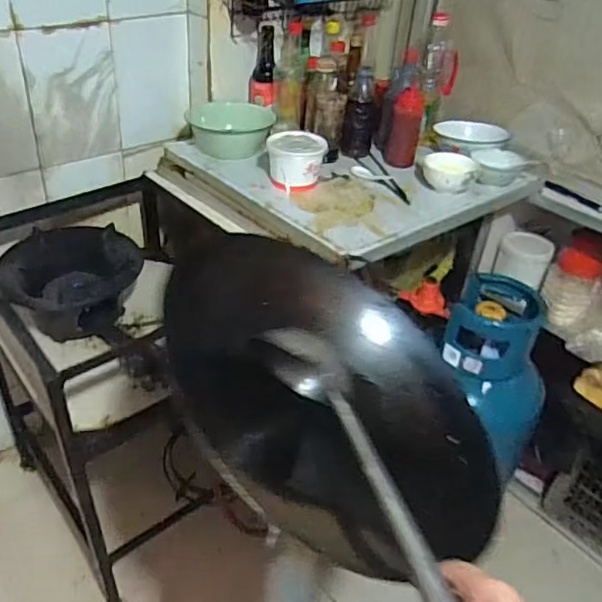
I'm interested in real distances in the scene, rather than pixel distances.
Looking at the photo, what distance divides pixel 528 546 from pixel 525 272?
706 millimetres

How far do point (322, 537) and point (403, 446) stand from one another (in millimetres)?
193

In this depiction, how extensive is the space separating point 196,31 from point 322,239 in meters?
0.71

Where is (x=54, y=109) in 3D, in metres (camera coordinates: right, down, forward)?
(-0.547, -0.425, 1.249)

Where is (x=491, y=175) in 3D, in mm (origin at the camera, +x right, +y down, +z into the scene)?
(392, -263, 1259)

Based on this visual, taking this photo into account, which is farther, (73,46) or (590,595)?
(590,595)

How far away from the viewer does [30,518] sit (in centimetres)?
145.4

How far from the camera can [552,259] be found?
4.849ft

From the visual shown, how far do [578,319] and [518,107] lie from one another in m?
0.51

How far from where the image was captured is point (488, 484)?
0.69 meters

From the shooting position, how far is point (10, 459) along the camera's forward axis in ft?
5.19

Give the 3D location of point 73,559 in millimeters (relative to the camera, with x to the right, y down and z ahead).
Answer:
(-551, 624, 1388)

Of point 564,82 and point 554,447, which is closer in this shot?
point 564,82

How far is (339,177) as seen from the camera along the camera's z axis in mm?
1286

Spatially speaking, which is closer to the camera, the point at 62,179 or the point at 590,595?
the point at 62,179

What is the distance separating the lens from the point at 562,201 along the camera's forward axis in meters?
1.38

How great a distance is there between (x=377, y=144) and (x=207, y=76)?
17.44 inches

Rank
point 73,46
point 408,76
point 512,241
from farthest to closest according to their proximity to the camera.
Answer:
point 512,241
point 408,76
point 73,46

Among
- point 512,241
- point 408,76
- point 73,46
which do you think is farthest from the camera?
point 512,241

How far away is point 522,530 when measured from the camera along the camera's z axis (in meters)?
1.59

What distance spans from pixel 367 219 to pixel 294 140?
0.792 feet

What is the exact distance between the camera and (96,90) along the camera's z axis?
1293mm

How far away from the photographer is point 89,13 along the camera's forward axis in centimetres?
119.9
